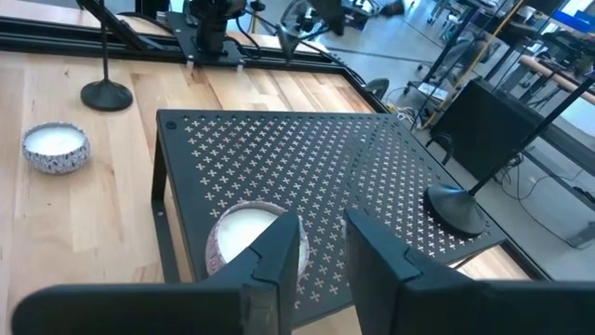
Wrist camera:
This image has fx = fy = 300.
Q1. Which one is farther, camera-wise: the spot at pixel [350, 52] or the spot at pixel [172, 46]?
A1. The spot at pixel [350, 52].

Q2. Depth of the spot at pixel [218, 154] from the viewer?
A2. 27.0 cm.

Q3. Camera distance of the spot at pixel [579, 39]?
A3. 237.4 cm.

Q4. Is the distance from the camera to the spot at pixel [110, 33] greater than the distance to the spot at pixel [258, 175]? Reply YES or NO.
A4. YES.

Q5. Distance of the spot at pixel [377, 88] from the lens?
A5. 79.6 cm.

Q6. Distance of the spot at pixel [377, 88] relative to the spot at pixel [172, 46]?
A6. 50.4 cm.

